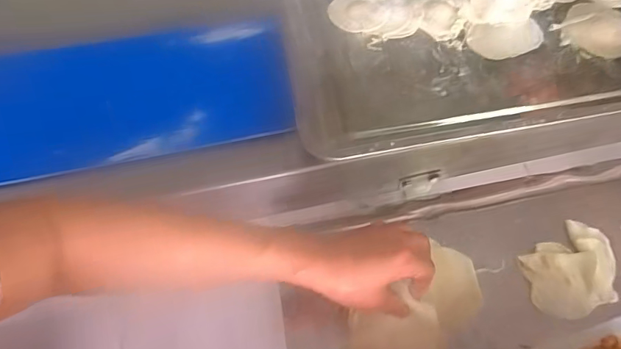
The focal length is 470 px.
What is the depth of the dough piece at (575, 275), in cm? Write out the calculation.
Edges: (519, 267), (616, 267)
Physical size ≈ 11.2 cm
Size in the image = 616 − 519 = 97 px
Depth = focal length × physical size ÷ size in the image = 470 × 11.2 ÷ 97 = 54.3 cm
